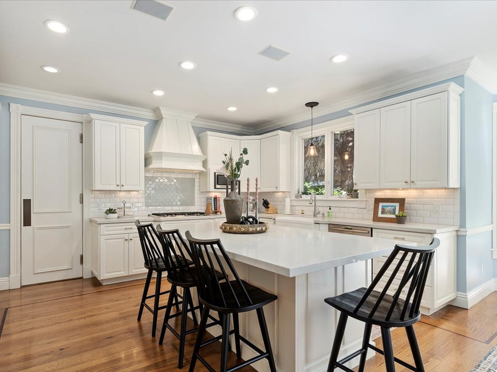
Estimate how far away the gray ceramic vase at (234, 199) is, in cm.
271.7
